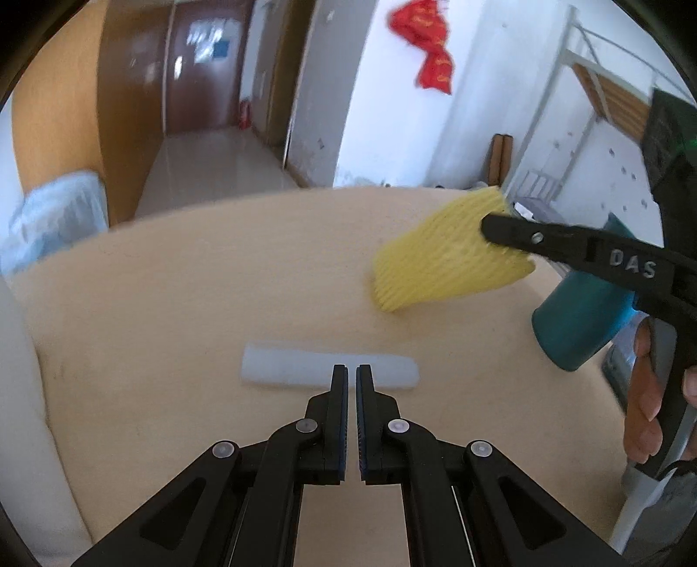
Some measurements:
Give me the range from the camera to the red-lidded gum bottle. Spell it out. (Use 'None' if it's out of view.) None
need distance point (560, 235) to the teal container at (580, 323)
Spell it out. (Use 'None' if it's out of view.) Fourteen centimetres
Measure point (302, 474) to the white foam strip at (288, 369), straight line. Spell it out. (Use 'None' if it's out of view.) Nine centimetres
